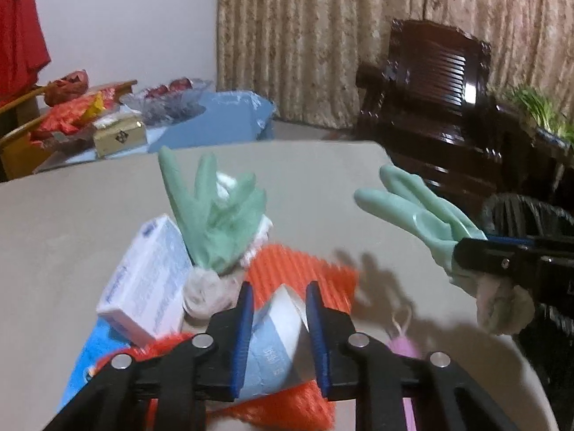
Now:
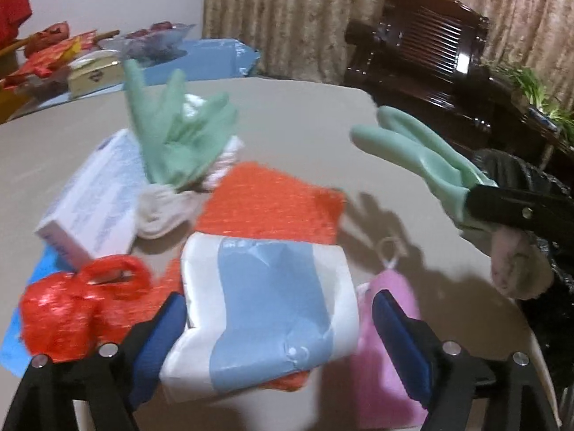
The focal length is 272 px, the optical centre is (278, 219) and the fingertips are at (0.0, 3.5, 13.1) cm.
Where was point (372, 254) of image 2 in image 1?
[388, 320]
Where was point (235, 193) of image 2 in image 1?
[268, 275]
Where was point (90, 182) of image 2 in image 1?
[145, 273]
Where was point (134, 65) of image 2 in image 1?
[169, 154]
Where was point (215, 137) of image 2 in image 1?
[248, 221]
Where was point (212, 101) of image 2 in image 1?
[242, 184]
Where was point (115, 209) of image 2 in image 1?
[167, 292]
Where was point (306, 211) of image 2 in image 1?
[328, 288]
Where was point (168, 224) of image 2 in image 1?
[214, 305]
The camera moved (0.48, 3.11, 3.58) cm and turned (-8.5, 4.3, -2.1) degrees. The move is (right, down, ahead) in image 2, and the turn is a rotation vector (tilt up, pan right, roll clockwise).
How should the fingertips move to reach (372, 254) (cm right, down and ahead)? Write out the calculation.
In image 1: (388, 320)
Lens distortion: too large to triangulate
Estimated depth ≈ 19.0 cm
Right of the camera ≈ 6.9 cm
Down from the camera ≈ 2.6 cm
From the fingertips = (right, down, depth) - fingertips = (6.9, 2.6, 19.0) - (0.0, 3.5, 13.1) = (6.9, -0.9, 5.9) cm
If I closed now, would that point be between the fingertips? no
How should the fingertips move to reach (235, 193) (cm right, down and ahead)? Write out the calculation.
In image 1: (268, 275)
Lens distortion: small
Without the rotation = (268, 275) rotated by (8.5, -4.3, 2.1) degrees = (247, 233)
Parallax in y = 233 - 193 = 40 px
Pixels from centre = 233 - 219 = 14 px
Depth = (focal length · move down - pixels from centre · move ahead) / parallax = (272 · 3.11 - 14 · 3.58) / 40 = (845.92 - 50.12) / 40 = 795.8 / 40 = 19.9 cm
Right of the camera = (x - centre x) · depth / focal length = (235 - 278) · 19.9 / 272 = -3.1 cm
Down from the camera = (y - centre y) · depth / focal length = (193 - 219) · 19.9 / 272 = -1.9 cm
From the fingertips = (right, down, depth) - fingertips = (-3.1, -1.9, 19.9) - (0.0, 3.5, 13.1) = (-3.1, -5.4, 6.8) cm
If I closed now, would that point be between the fingertips? no
